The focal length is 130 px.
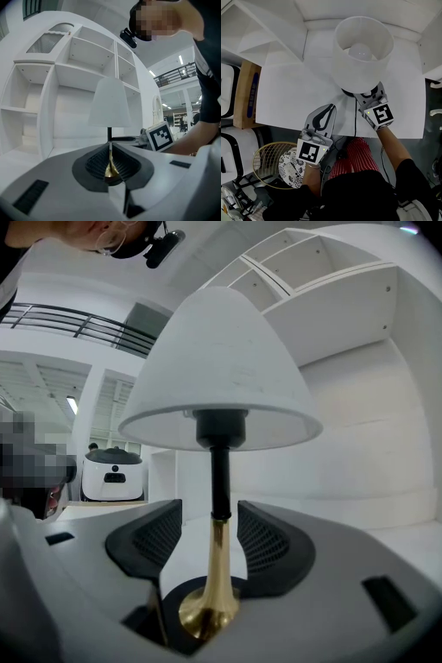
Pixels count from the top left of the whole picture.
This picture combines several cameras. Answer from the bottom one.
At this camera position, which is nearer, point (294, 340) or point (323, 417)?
point (294, 340)

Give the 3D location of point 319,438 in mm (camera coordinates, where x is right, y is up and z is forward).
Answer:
(284, 8, 337)

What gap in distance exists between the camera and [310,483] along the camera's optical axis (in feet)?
1.105

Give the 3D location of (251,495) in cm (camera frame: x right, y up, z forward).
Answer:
(11.3, -19.4, 45.3)

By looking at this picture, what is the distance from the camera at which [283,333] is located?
0.843 feet

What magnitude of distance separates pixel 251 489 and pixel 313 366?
0.471 meters

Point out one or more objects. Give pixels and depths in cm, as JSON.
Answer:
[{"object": "slim stem", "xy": [218, 471], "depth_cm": 10.3}]

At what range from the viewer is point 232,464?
20.88 inches

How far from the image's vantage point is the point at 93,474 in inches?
27.35

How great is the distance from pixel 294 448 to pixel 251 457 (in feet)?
0.508

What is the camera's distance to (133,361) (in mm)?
1693

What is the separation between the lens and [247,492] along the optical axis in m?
0.464

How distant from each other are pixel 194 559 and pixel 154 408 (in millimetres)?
296

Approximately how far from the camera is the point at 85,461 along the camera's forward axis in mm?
712

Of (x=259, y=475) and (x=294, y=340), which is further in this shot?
(x=259, y=475)

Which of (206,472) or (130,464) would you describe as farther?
(130,464)

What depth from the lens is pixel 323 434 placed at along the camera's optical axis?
32.8 cm

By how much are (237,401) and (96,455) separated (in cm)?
118.6
